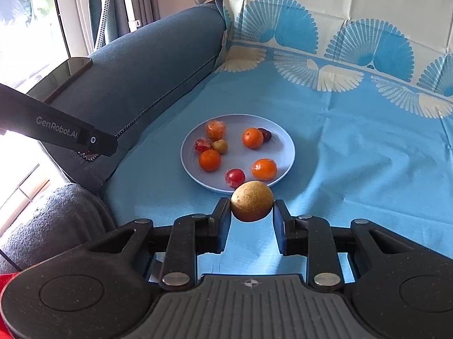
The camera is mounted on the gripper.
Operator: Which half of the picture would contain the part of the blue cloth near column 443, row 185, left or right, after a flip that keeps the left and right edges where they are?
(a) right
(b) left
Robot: a
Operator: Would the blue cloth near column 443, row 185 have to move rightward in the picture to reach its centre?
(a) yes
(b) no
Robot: b
